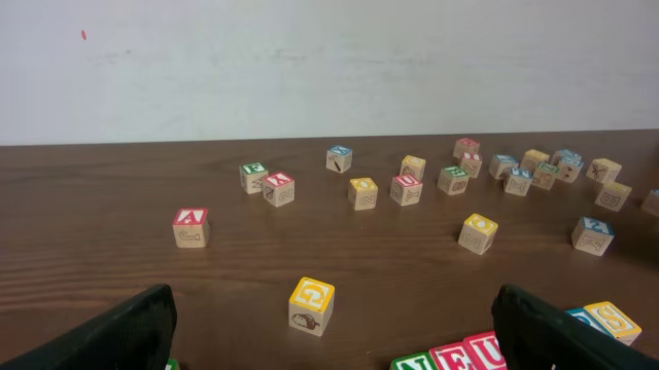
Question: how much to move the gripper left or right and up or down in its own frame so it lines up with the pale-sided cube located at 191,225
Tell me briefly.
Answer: Shift 14.2 cm to the left and 11.2 cm down.

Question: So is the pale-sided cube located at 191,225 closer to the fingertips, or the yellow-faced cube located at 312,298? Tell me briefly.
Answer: Pretty sure it's the yellow-faced cube.

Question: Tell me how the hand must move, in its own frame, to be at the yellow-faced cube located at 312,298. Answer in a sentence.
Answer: It's 1.5 cm to the left, 12.7 cm down and 13.0 cm forward.

